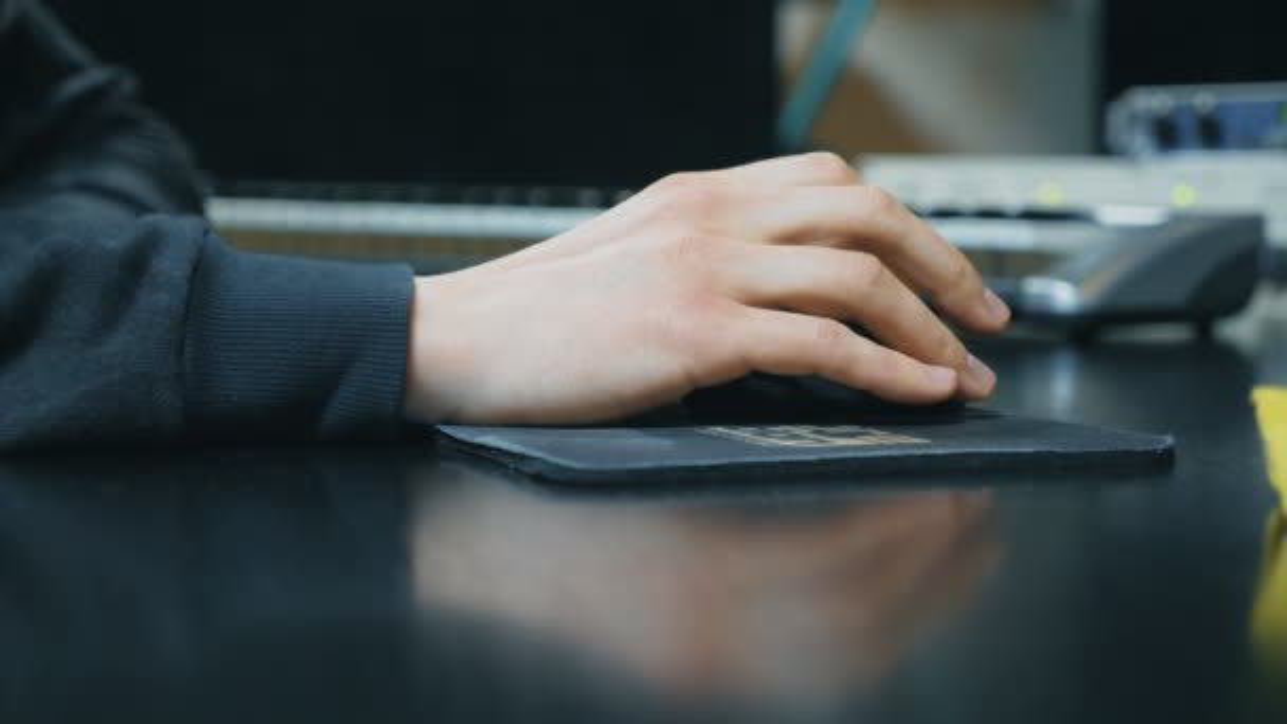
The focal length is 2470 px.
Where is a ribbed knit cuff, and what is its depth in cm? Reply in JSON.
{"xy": [295, 348], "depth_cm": 74.4}
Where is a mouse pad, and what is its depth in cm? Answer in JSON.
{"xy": [809, 447], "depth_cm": 68.6}
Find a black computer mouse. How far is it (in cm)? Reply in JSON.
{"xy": [805, 403], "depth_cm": 78.7}
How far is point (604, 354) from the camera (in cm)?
73.5
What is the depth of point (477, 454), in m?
0.72
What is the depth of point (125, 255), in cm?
74.3
